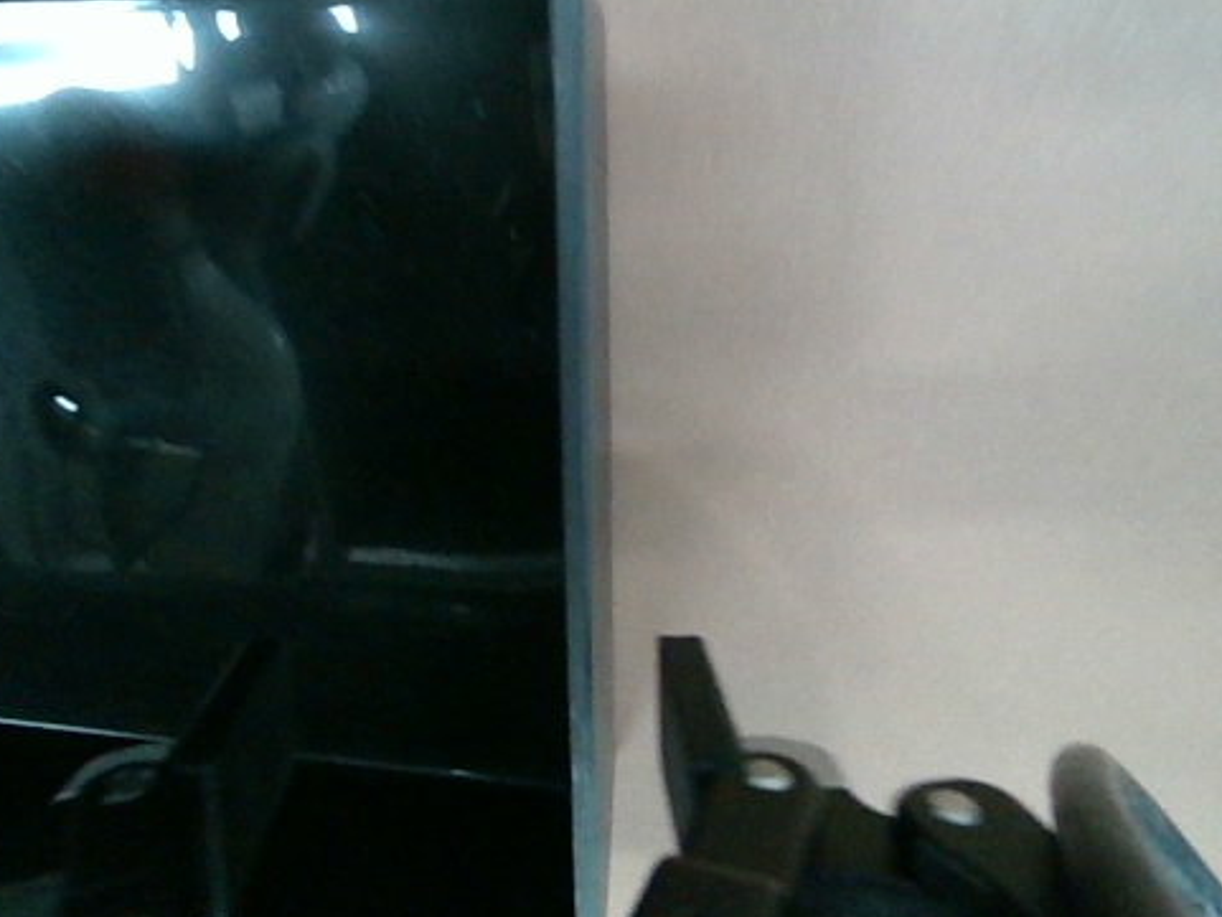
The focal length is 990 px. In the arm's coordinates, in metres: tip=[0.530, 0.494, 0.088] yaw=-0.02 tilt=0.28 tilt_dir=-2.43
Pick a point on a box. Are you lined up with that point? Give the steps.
Box: pixel (161, 267)
Going straight down, the gripper lands at: (565, 455)
Offset right in the picture ≈ -0.105 m
Offset up in the picture ≈ 0.045 m
Picture right, in the arm's axes = (cos(yaw), sin(yaw)) = (cos(-0.02), sin(-0.02)) = (1.000, -0.020)
Picture up, in the arm's axes = (-sin(yaw), cos(yaw)) = (0.020, 1.000)
Move = offset right × picture right + offset up × picture up = -0.105 × (1.000, -0.020) + 0.045 × (0.020, 1.000) = (-0.104, 0.047) m
New position = tip + move = (0.530, 0.494) + (-0.104, 0.047) = (0.426, 0.541) m
Distance to move = √((-0.104)² + 0.047²) = 0.114 m
Lined up (within 0.02 m)? 0.114 ≥ 0.02, so no
